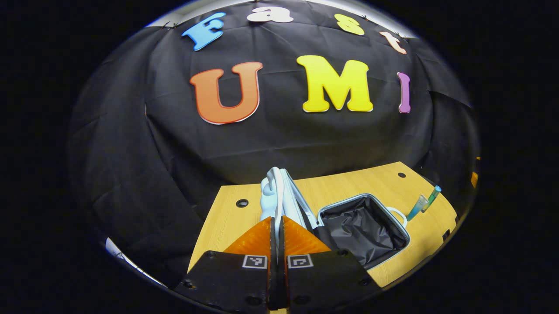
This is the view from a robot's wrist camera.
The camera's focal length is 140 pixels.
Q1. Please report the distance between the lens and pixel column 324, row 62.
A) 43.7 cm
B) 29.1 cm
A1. A) 43.7 cm

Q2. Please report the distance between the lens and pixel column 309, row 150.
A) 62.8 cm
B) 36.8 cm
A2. A) 62.8 cm

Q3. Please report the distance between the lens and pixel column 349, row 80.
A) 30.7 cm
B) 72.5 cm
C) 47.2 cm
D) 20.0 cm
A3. C) 47.2 cm

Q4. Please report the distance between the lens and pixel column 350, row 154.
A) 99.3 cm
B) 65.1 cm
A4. B) 65.1 cm

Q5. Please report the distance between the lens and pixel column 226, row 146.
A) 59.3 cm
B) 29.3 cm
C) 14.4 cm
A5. A) 59.3 cm

